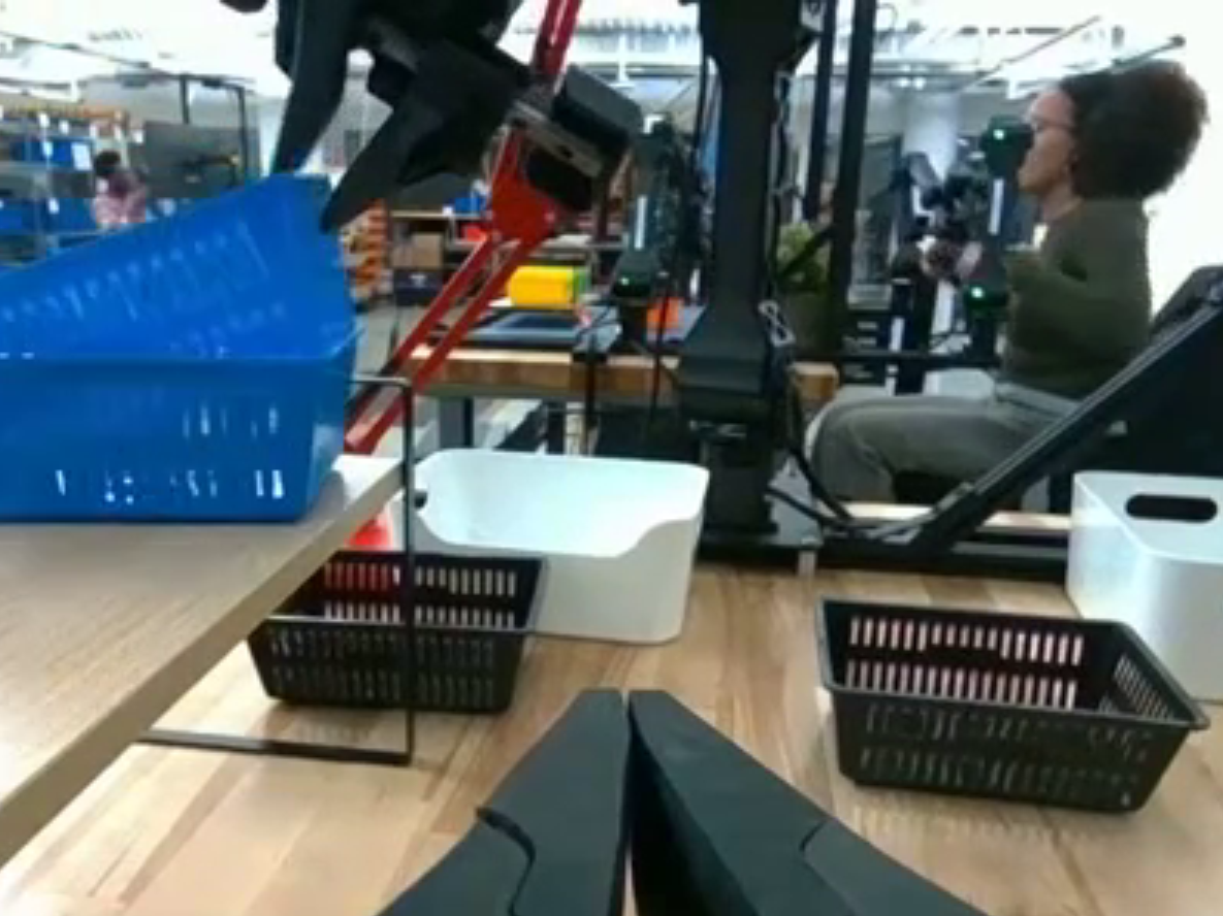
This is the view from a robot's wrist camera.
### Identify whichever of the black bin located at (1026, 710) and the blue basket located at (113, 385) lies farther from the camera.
The black bin.

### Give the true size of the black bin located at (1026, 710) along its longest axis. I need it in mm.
153 mm.

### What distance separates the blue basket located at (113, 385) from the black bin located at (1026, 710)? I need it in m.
0.380 m.

